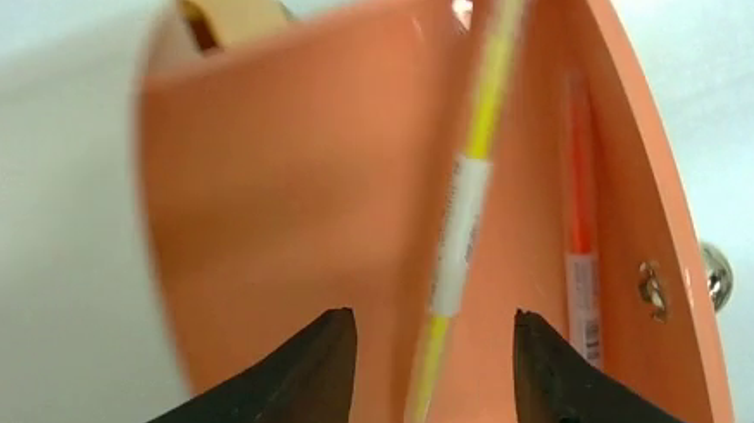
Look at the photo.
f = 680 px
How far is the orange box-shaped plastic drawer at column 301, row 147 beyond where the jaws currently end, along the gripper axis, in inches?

2.3 in.

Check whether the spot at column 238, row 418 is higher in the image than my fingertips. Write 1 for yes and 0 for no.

0.

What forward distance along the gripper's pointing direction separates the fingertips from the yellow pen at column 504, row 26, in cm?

6.3 cm.

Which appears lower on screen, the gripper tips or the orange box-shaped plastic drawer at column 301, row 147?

The gripper tips.

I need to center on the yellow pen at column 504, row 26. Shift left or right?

Right.

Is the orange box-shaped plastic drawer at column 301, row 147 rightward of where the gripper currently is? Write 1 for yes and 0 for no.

0

